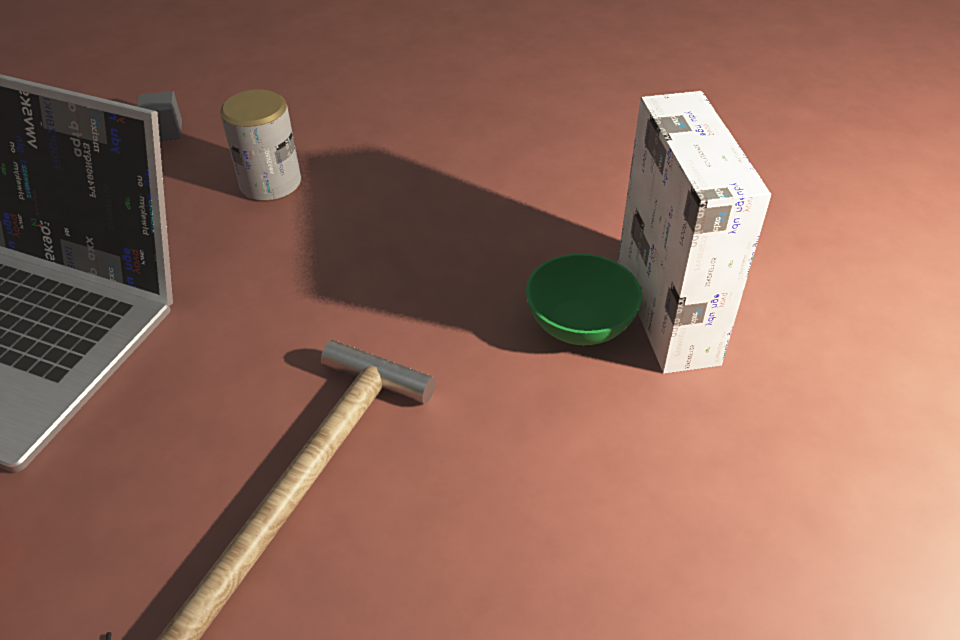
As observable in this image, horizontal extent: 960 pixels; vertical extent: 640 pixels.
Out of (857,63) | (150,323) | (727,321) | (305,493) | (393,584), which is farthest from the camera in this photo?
(857,63)

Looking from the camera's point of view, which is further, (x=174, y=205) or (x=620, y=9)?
(x=620, y=9)

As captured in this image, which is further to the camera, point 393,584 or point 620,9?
point 620,9

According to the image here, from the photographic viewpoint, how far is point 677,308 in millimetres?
758

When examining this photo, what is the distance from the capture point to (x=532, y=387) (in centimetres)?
81.0

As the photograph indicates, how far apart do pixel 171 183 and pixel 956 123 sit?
1.006m

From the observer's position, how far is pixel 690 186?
2.267 feet

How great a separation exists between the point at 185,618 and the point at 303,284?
0.386 metres

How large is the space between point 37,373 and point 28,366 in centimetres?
1.5

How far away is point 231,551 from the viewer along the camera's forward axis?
0.664 metres

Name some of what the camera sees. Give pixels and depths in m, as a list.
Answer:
- hammer (296, 480): 0.711 m
- bowl (583, 298): 0.886 m

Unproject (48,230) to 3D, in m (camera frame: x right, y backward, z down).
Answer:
(-0.450, -0.893, -0.093)

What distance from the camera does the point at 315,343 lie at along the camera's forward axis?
85.3 cm

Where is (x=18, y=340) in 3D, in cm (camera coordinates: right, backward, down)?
(-45.5, -84.3, 2.0)

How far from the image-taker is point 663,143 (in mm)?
740

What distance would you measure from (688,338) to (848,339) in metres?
0.184

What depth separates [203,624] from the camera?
0.631 metres

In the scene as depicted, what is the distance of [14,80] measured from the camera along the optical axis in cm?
82.3
